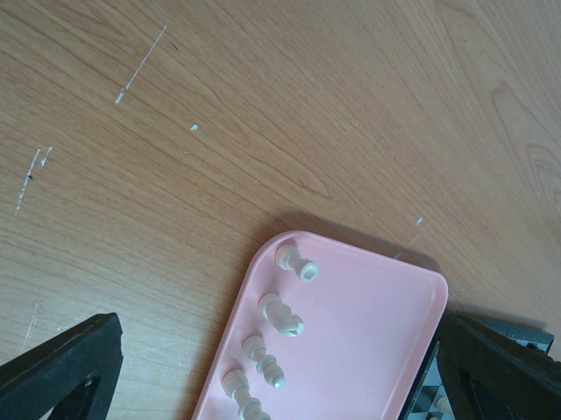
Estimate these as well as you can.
[request] How far away does the pink tray near (371, 311) sit from the point where this was shot?
[reply] The depth is 297 millimetres.
[request] Need the left-right offset of the pink tray near (371, 311) wrt the fingertips.
[reply] Probably 80 millimetres to the right.
